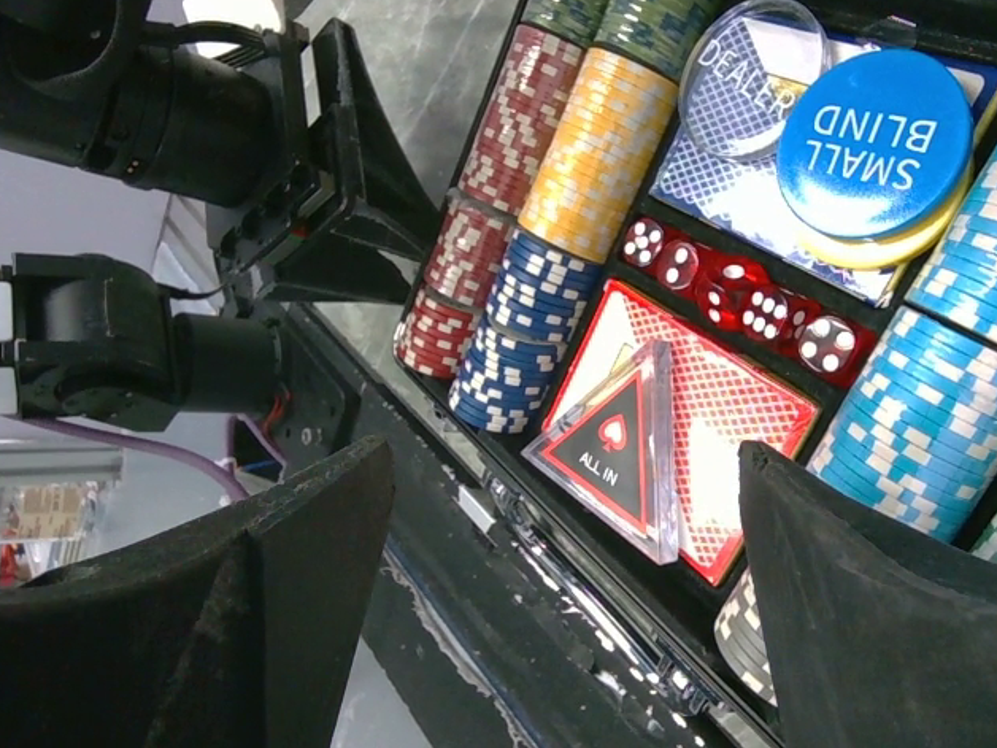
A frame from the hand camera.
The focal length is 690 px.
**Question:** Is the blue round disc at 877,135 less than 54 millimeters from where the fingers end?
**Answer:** Nope

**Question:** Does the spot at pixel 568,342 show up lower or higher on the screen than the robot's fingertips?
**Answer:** Higher

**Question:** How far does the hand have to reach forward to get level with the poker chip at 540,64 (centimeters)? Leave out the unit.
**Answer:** 17

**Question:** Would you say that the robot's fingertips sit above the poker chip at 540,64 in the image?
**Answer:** Nope

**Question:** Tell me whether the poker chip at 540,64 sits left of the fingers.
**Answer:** Yep

